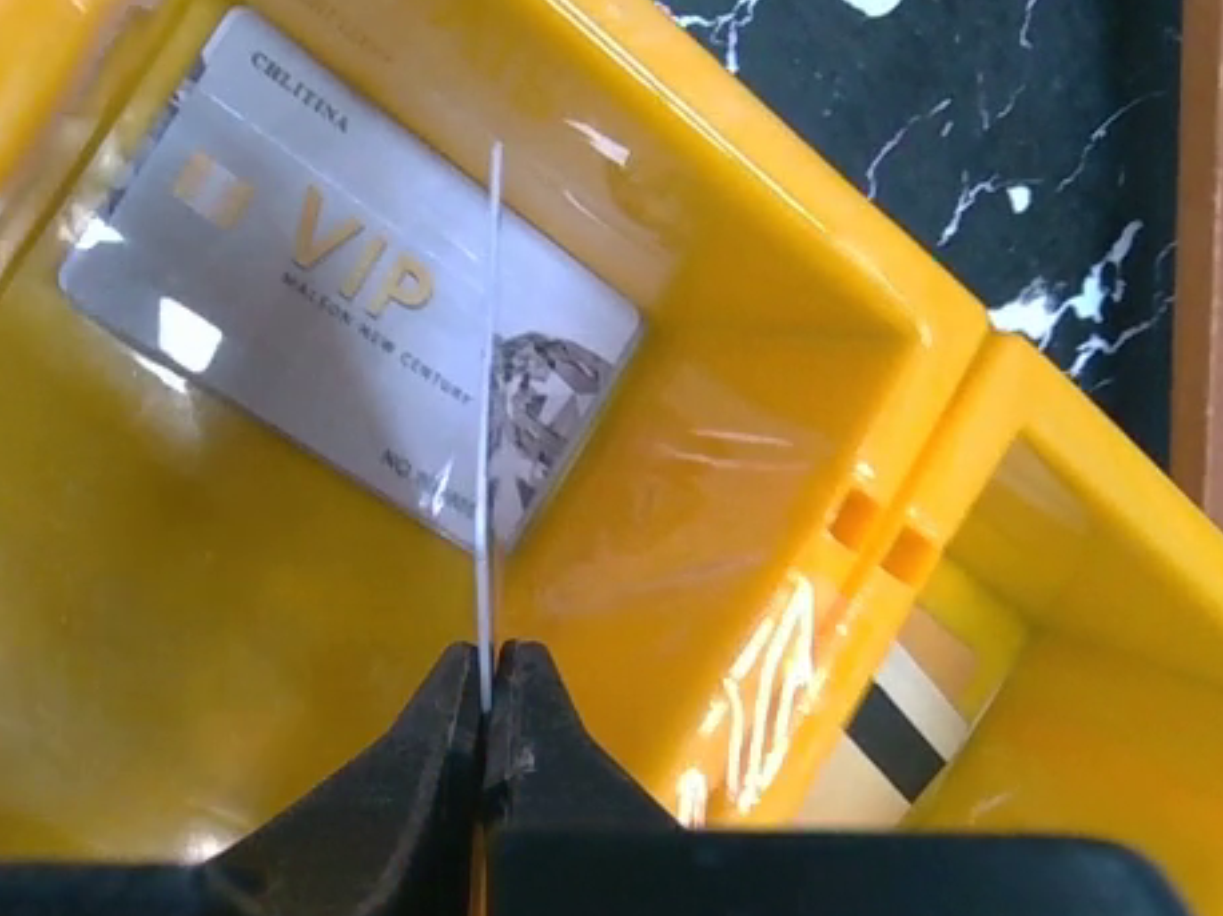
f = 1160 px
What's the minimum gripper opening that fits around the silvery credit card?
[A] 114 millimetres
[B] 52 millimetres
[B] 52 millimetres
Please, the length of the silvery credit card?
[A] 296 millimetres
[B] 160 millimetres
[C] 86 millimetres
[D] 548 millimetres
[C] 86 millimetres
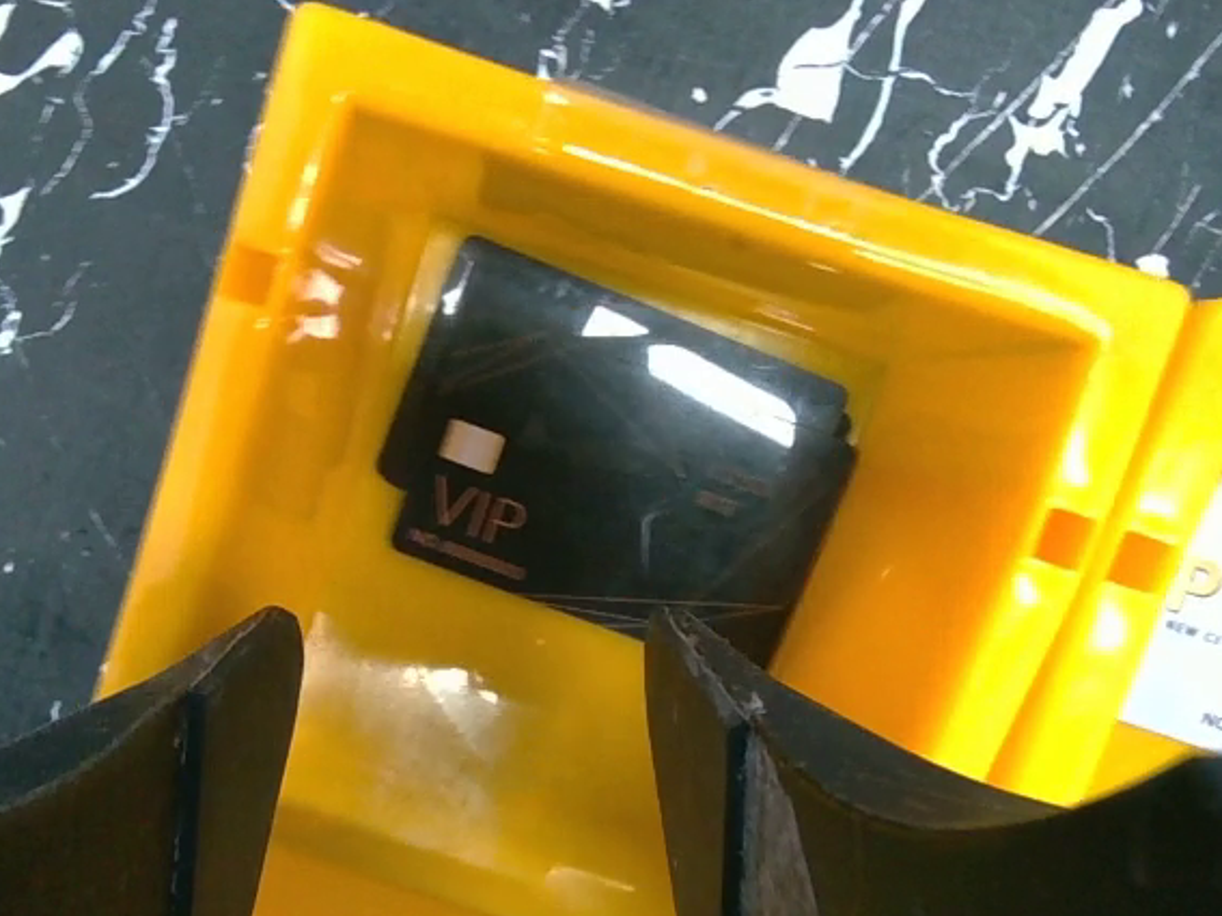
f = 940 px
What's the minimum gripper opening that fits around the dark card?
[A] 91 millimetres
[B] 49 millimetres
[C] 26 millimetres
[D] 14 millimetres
[A] 91 millimetres
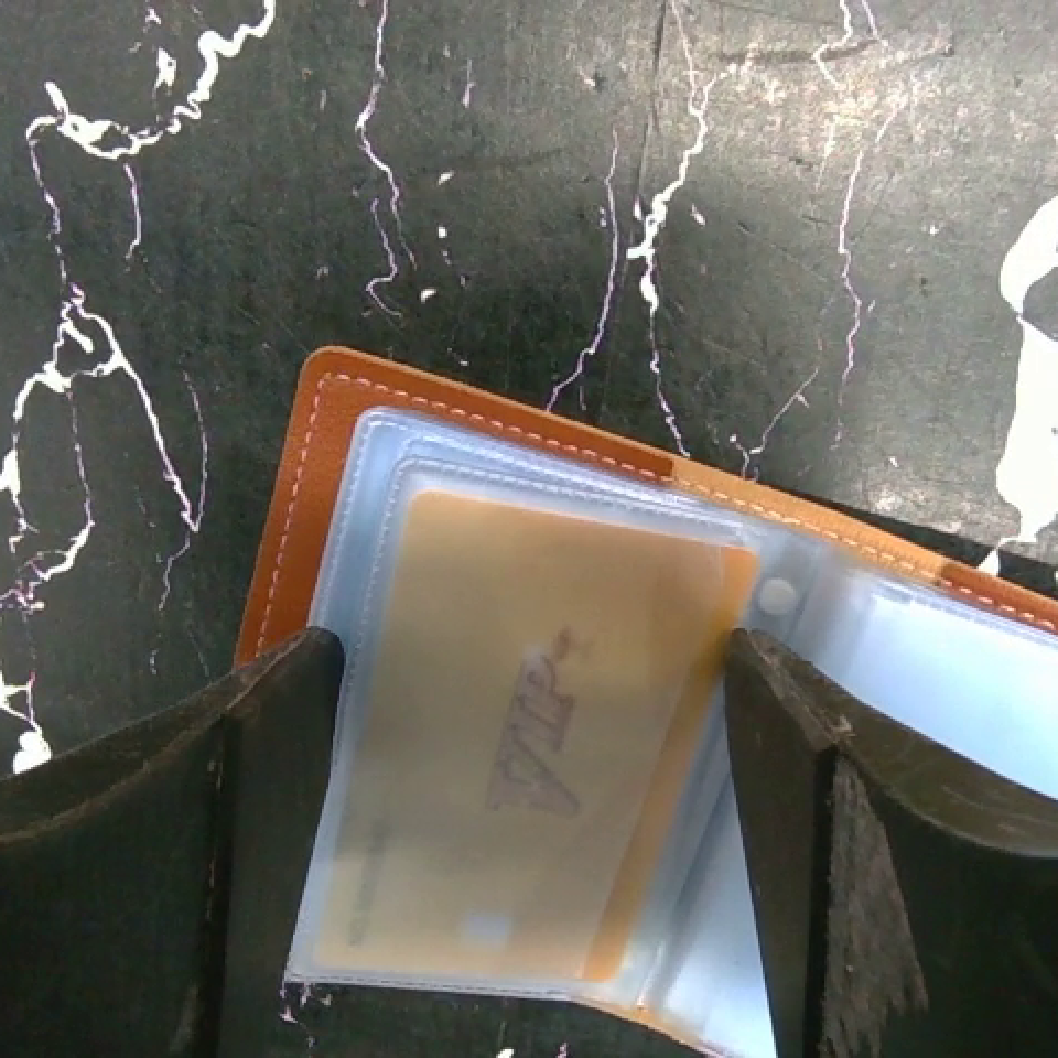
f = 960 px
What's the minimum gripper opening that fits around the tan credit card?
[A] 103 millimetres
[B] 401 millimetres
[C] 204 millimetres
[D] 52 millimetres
[D] 52 millimetres
